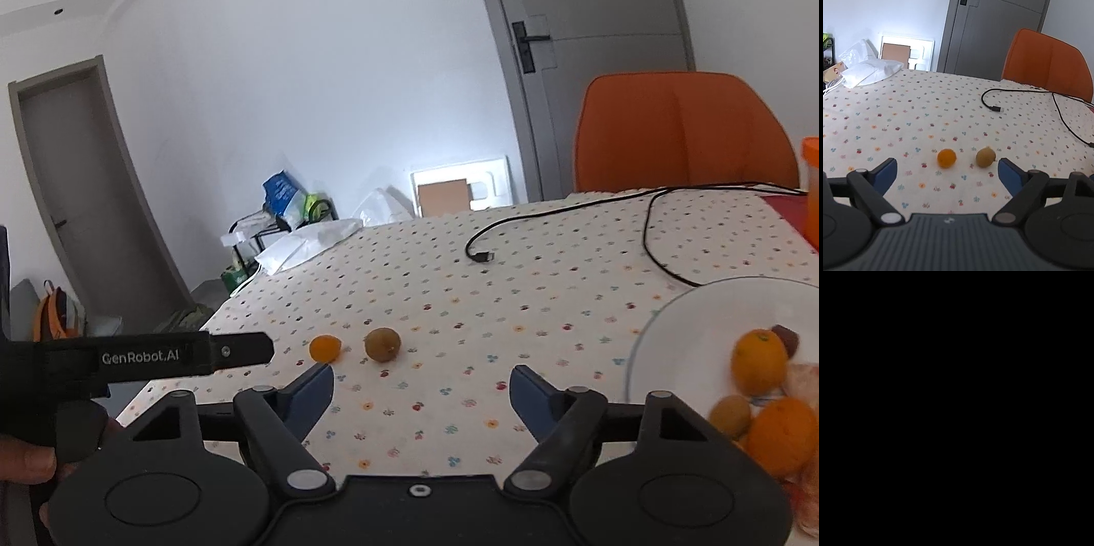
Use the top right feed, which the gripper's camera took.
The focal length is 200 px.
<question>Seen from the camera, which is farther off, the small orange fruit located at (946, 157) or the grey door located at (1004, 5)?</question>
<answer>grey door</answer>
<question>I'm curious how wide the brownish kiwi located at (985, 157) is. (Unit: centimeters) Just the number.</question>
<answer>3.0</answer>
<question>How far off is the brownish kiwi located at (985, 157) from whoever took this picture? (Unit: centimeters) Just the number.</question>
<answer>25.4</answer>
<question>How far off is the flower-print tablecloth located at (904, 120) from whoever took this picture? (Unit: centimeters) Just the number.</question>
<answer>31.5</answer>
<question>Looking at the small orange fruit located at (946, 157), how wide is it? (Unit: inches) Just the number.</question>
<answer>1.0</answer>
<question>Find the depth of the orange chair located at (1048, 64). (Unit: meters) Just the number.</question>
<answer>0.751</answer>
